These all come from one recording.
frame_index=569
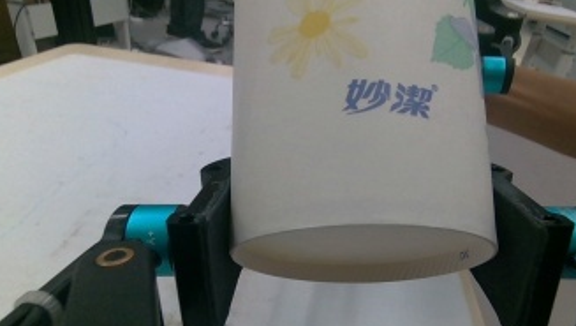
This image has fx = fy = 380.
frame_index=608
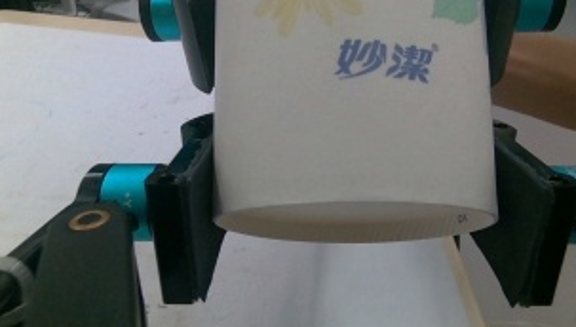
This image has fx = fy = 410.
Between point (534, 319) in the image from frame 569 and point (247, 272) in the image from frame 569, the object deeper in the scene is point (247, 272) in the image from frame 569.
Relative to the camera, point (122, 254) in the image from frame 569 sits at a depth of 0.07 m.
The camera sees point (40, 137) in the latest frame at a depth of 0.32 m.
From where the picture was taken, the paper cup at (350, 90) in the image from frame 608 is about 0.07 m away.
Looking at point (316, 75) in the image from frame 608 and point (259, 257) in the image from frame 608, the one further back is point (259, 257) in the image from frame 608.
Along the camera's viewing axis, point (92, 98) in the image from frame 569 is 0.46 m out.
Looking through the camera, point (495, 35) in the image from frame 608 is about 0.10 m away.
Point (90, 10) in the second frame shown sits 2.33 m from the camera.
